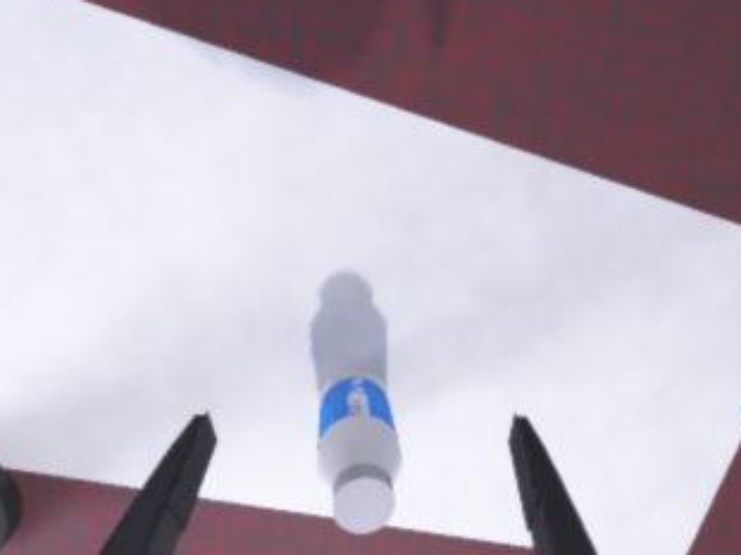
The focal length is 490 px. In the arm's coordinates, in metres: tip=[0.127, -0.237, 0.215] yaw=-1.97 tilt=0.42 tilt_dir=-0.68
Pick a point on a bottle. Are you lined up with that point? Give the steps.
Bottle: at (358, 451)
Spot straight below the gripper: (347, 297)
Gap right in the picture ≈ 0.003 m
Gap up in the picture ≈ -0.058 m
Picture right, in the arm's axes = (cos(yaw), sin(yaw)) = (cos(-1.97), sin(-1.97)) = (-0.389, -0.921)
Picture up, in the arm's axes = (-sin(yaw), cos(yaw)) = (0.921, -0.389)
Move = gap right × picture right + gap up × picture up = 0.003 × (-0.389, -0.921) + (-0.058) × (0.921, -0.389) = (-0.055, 0.020) m
Goal = tip + move = (0.127, -0.237) + (-0.055, 0.020) = (0.072, -0.217) m
Distance to move = √((-0.055)² + 0.020²) = 0.059 m
Lined up (within 0.02 m)? 0.059 ≥ 0.02, so no
